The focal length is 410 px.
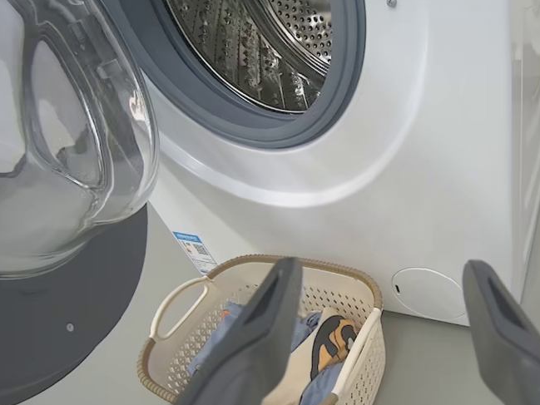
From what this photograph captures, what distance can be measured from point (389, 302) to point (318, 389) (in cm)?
18.1

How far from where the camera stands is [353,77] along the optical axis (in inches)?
16.32

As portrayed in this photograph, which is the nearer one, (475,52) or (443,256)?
(475,52)

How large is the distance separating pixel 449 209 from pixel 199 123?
0.347m

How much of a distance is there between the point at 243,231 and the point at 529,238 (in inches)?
17.14

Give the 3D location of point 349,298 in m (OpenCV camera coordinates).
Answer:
(0.106, 0.132, 0.554)

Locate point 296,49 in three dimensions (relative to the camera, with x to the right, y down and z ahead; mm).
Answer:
(54, -295, 834)

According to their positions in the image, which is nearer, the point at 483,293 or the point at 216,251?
the point at 483,293

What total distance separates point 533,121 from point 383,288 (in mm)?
295

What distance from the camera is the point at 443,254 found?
0.457m

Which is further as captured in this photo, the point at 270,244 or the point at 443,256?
the point at 270,244

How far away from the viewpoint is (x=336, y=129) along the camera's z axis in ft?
1.525

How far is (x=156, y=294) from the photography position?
88.6cm

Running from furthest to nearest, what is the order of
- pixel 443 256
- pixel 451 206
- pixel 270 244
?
pixel 270 244 > pixel 443 256 > pixel 451 206

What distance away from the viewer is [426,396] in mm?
486

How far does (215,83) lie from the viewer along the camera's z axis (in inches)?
24.38

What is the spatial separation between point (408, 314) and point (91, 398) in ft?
1.726

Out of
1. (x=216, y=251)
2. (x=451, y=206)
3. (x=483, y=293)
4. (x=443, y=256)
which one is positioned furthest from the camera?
(x=216, y=251)

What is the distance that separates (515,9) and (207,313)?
0.535 meters

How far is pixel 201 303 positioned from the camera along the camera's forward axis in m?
0.626

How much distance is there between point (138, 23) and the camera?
1.853ft

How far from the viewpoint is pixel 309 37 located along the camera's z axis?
811 mm

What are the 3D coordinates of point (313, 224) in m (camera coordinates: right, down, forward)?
(0.057, 0.029, 0.556)
